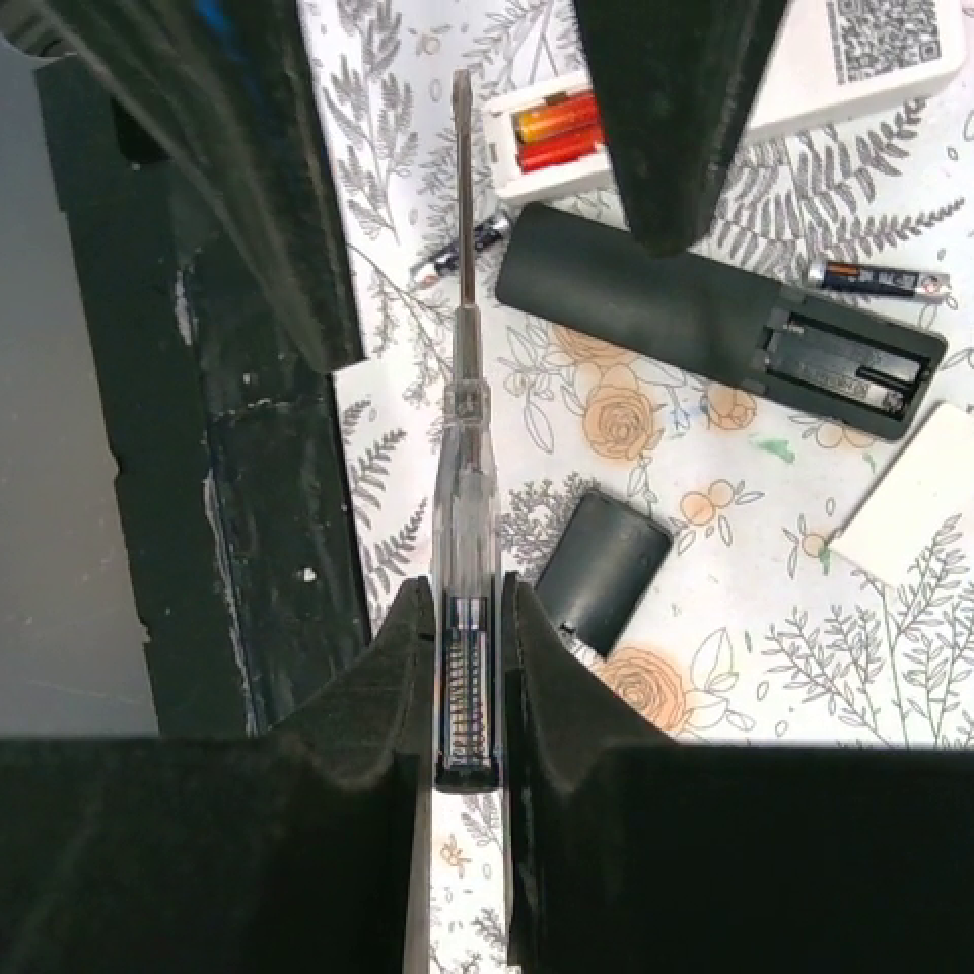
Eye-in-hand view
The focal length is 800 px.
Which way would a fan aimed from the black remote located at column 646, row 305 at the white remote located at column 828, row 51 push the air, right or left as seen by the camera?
right
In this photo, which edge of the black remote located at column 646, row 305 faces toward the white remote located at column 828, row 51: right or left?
right
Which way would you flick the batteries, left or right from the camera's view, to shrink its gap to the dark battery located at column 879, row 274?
right
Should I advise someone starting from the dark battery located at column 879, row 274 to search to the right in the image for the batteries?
no
